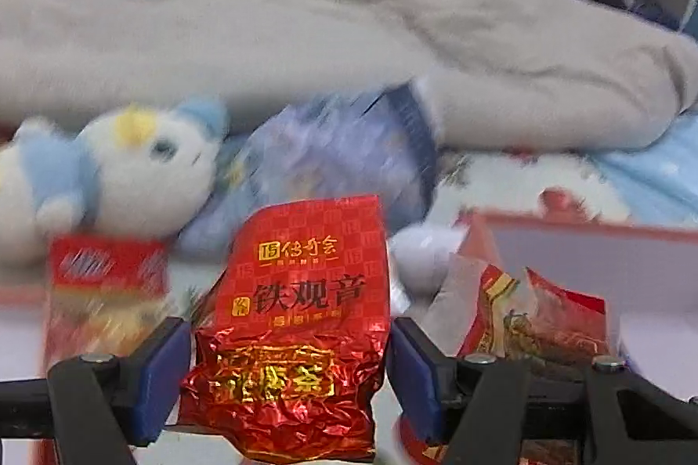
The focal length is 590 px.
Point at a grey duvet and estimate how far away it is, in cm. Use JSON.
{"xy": [174, 48], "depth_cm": 65.4}
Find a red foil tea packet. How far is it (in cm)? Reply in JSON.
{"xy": [295, 322], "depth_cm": 15.2}
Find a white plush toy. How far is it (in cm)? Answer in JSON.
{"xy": [103, 181], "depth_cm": 46.0}
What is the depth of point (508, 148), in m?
0.70
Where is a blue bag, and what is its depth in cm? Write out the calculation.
Position in the image: (346, 157)
Edge pixels: (212, 192), (438, 153)
Apparent size = sqrt((438 - 212)^2 + (192 - 153)^2) = 229 px
Real size ≈ 20.6 cm
Depth = focal length * real size / apparent size = 590 * 20.6 / 229 = 53.1 cm
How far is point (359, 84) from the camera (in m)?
0.64
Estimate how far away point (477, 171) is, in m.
0.67
